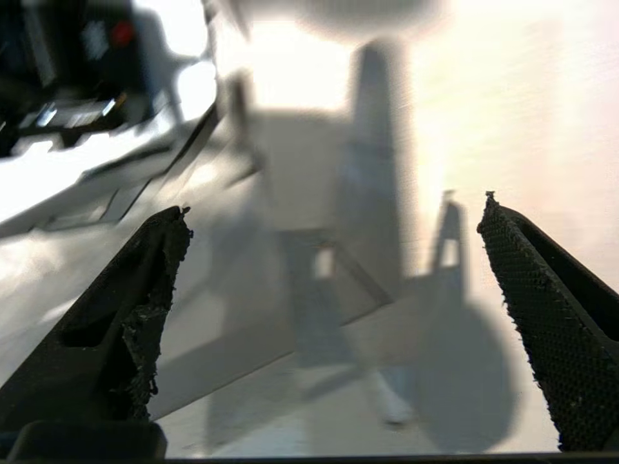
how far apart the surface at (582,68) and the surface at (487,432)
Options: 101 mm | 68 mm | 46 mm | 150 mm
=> 150 mm
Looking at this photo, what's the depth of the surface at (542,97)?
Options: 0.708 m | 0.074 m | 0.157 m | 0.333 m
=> 0.157 m
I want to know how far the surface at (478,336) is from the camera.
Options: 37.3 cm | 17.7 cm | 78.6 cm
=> 17.7 cm
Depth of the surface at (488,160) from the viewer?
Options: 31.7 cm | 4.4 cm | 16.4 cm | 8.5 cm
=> 16.4 cm
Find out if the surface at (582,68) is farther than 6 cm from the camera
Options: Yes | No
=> Yes
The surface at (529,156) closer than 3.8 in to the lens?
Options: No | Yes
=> No
